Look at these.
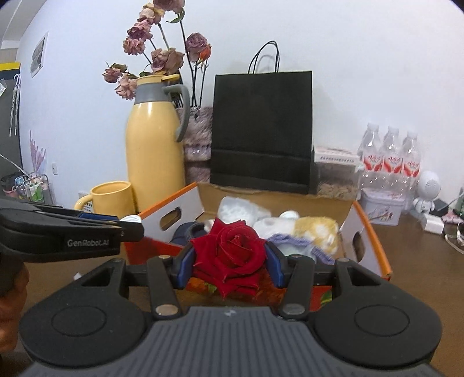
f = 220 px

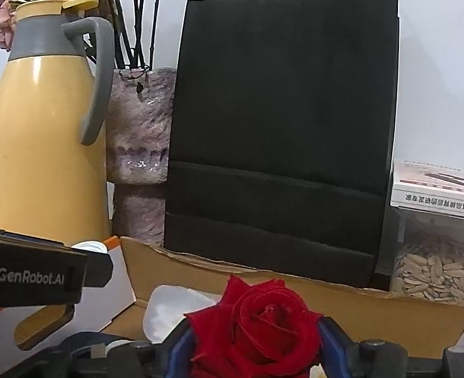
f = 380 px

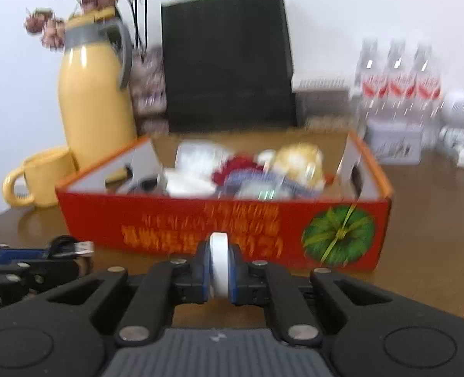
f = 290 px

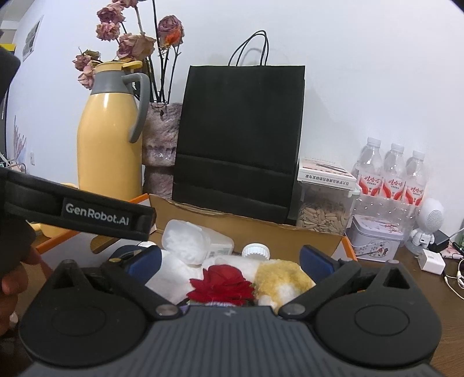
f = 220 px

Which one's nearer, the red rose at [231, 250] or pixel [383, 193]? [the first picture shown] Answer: red rose at [231, 250]
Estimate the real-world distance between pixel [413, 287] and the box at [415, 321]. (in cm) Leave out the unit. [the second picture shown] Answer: 9.7
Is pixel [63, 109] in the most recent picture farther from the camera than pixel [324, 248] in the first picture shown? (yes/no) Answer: yes
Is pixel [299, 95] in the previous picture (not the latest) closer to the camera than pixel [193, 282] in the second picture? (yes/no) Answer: no
